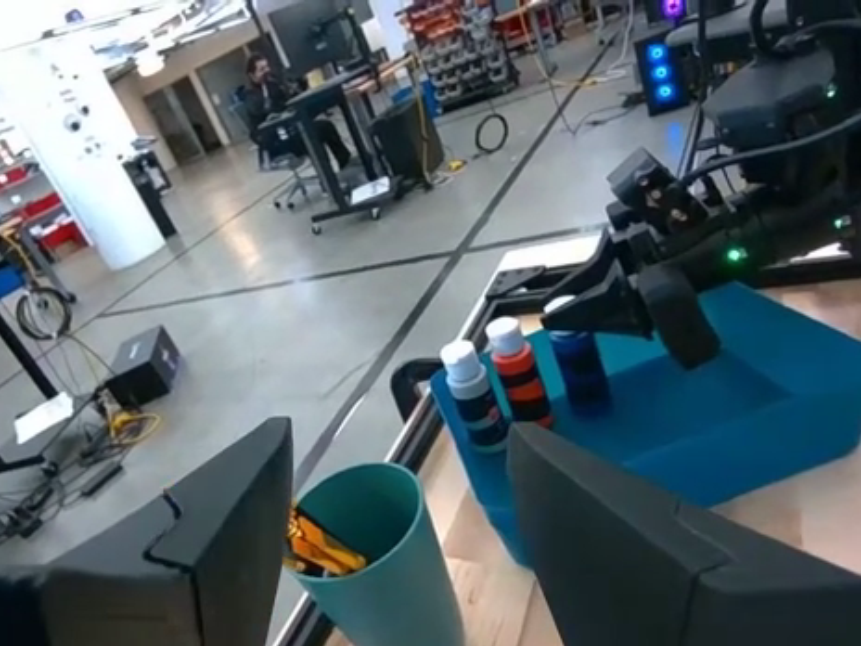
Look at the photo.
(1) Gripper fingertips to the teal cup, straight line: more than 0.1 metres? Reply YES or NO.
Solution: YES
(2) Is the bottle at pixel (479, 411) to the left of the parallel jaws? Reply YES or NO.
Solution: NO
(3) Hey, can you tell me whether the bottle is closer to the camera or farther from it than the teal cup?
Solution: farther
